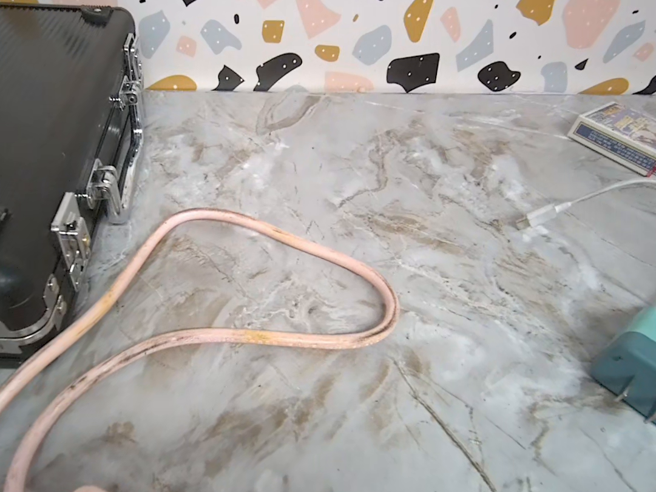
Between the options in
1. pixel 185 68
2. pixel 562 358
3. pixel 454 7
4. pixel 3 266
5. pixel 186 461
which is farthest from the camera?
pixel 454 7

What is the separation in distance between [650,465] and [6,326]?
0.291 metres

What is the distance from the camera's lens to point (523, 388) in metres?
0.229

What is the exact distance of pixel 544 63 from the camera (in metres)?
0.532

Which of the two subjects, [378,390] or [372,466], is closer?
[372,466]

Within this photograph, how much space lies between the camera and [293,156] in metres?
0.342

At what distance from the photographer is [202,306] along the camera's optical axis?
0.218 metres

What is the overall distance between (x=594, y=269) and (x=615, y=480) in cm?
14.0

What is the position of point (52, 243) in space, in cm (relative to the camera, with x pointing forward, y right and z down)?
(16.4, -12.4, -0.2)

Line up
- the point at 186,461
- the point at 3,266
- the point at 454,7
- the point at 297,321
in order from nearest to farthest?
the point at 3,266
the point at 186,461
the point at 297,321
the point at 454,7

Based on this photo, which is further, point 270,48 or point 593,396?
point 270,48

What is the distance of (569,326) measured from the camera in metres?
0.268

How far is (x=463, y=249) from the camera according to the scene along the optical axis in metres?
0.299

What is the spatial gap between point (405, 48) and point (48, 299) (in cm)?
42.6

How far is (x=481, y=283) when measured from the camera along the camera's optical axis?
27.8cm

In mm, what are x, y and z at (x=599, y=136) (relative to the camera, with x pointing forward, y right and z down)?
(420, 223, -84)

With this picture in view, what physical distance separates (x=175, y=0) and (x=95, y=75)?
16.0cm

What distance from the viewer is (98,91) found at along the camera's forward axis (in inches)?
9.64

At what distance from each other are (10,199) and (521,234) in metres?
0.317

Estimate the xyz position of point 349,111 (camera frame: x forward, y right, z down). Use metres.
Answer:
(0.409, 0.014, -0.116)

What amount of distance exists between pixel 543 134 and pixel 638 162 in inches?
2.82

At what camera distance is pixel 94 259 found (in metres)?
0.223
